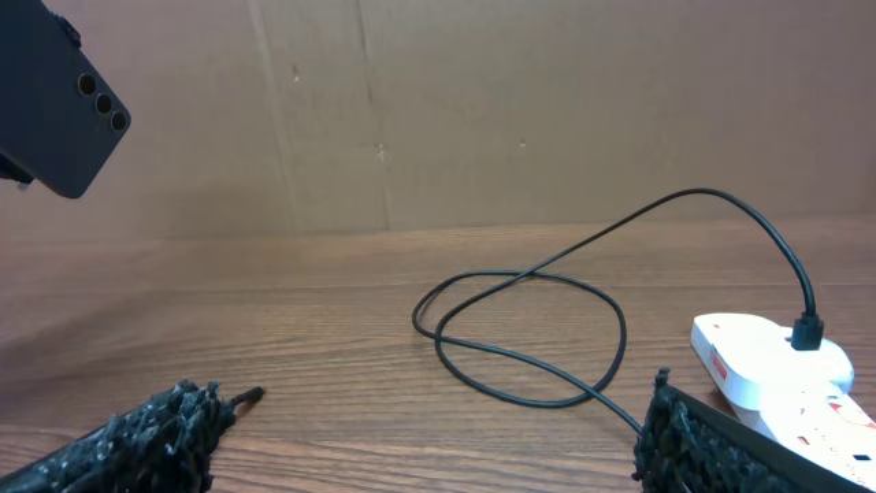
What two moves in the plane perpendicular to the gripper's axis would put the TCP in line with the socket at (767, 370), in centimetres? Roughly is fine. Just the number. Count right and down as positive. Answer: (21, 11)
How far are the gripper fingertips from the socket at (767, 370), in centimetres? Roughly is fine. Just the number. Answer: 28
